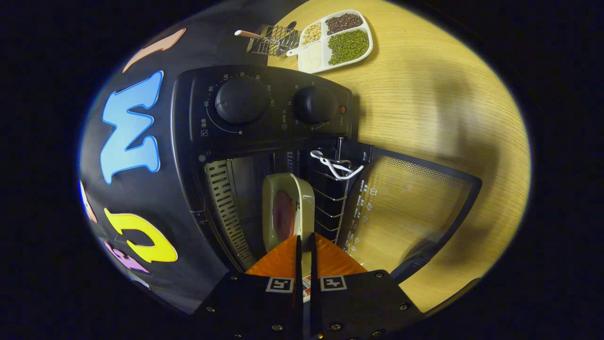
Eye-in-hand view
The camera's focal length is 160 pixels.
Taking depth into account, what's the distance between the oven door located at 410,208 and the pale plate located at 306,211 (centimetres)? Reply in plain English.
Straight-line distance, the oven door located at 410,208 to the pale plate located at 306,211: 11.7 centimetres.

Calculate the distance from the surface at 386,167 to the surface at 315,79. Measure in centimetres. Reply in plain English.
Between the surface at 386,167 and the surface at 315,79, the distance is 13.2 centimetres.

Looking at this photo, what's the depth of the pale plate located at 306,211 (centimetres)? Reply in plain English.
The pale plate located at 306,211 has a depth from the camera of 13.6 centimetres.

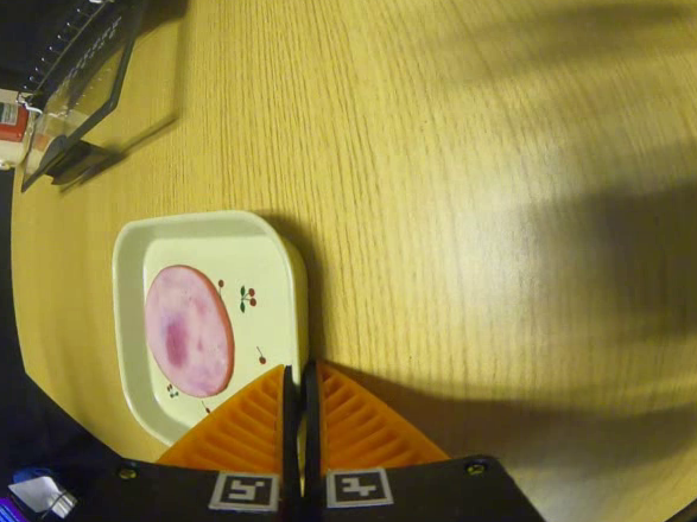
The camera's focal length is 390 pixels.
Taking depth into account, what's the distance between the cream square plate located at 245,250 and the surface at 474,202 (centimetres)? Reply in plain English.
Straight-line distance, the cream square plate located at 245,250 to the surface at 474,202: 9.8 centimetres.

Calculate the distance from the surface at 485,90 to the wooden table located at 542,133. Measure in centimetres. Reply in plain English.
Between the surface at 485,90 and the wooden table located at 542,133, the distance is 2.6 centimetres.

Looking at this photo, what's the depth of the cream square plate located at 245,250 (centimetres)? Reply in plain English.
The cream square plate located at 245,250 has a depth from the camera of 16.2 centimetres.

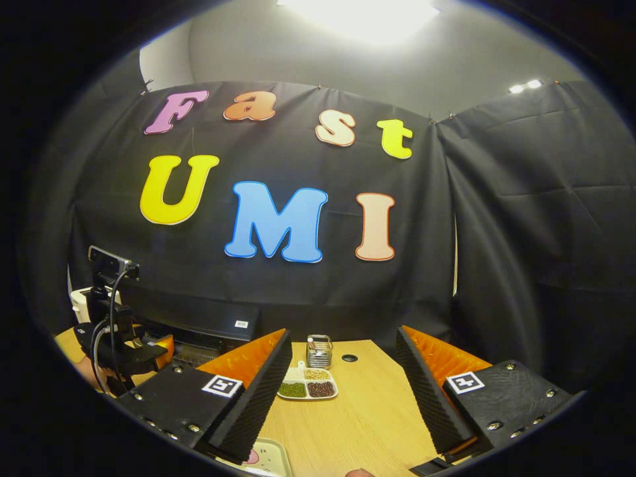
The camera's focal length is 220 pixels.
Taking depth into account, what's the distance between the small metal holder located at 318,351 and the surface at 311,333 (centimetres)? Reply in plain English.
Straight-line distance, the small metal holder located at 318,351 to the surface at 311,333: 17.3 centimetres.

Calculate the distance from the surface at 495,328 to the surface at 207,281. Measure in centimetres. Reply in plain English.
Between the surface at 495,328 and the surface at 207,281, the distance is 111.0 centimetres.

Looking at this photo, what's the depth of the small metal holder located at 318,351 (centimetres)? Reply in plain English.
The small metal holder located at 318,351 has a depth from the camera of 52.3 centimetres.

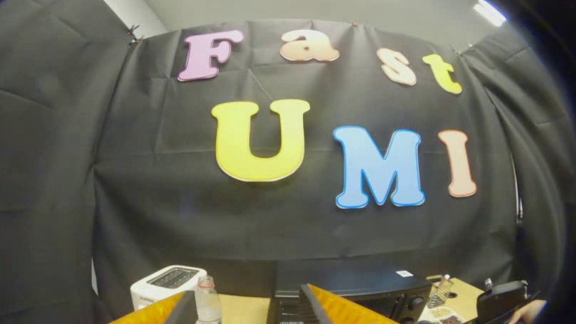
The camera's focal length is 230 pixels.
Taking depth into account, what's the distance between the plastic bottle located at 208,317 and the oven located at 353,288 (centimetres)? Reply in plain English.
Straight-line distance, the plastic bottle located at 208,317 to the oven located at 353,288: 30.6 centimetres.

Calculate the distance from the white toaster located at 168,283 to the surface at 197,149. Measure in centimetres. Reply in plain English.
Between the white toaster located at 168,283 and the surface at 197,149, the distance is 53.2 centimetres.

Looking at this photo, what's the depth of the plastic bottle located at 208,317 (centimetres)? Reply in plain English.
The plastic bottle located at 208,317 has a depth from the camera of 33.2 centimetres.

